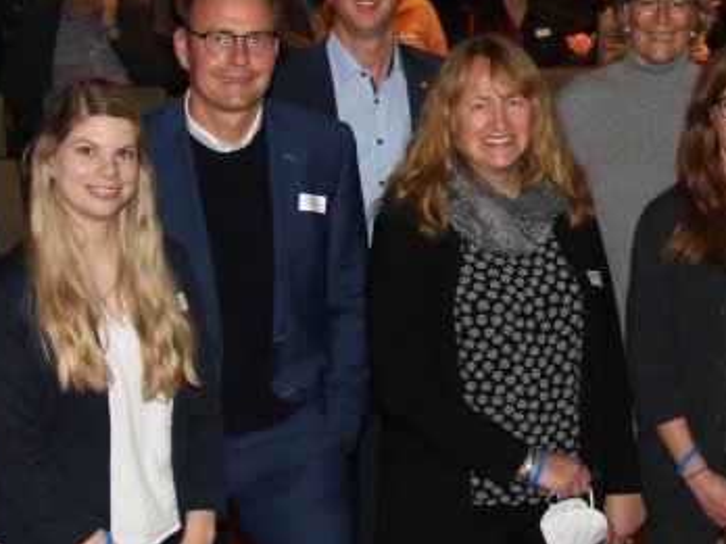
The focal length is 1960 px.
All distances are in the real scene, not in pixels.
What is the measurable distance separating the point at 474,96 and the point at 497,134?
0.09m

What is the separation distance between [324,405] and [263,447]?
0.19 m

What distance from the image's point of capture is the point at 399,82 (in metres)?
4.44

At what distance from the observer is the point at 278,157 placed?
3.80m

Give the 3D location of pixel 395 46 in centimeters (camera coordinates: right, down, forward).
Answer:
(7, -51, 447)

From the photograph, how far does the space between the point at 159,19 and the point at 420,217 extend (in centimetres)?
644

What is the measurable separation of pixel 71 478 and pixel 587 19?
4815 millimetres

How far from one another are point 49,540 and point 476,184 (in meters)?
0.99

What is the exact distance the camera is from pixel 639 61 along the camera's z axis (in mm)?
4339

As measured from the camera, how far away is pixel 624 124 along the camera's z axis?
4.30 m

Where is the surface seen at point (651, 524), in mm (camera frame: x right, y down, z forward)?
(573, 501, 3883)

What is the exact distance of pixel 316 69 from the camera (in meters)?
4.41

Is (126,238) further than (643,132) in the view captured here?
No

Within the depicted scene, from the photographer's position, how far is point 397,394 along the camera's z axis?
360 centimetres

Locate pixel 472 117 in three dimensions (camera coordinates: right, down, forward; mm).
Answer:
(202, -285, 3603)

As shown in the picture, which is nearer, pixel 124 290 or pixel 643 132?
pixel 124 290

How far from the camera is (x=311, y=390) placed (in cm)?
382

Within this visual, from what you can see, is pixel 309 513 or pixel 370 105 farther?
pixel 370 105

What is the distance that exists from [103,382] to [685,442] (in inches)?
45.2

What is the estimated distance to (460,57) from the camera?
3632mm

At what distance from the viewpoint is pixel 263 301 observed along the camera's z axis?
12.3 ft
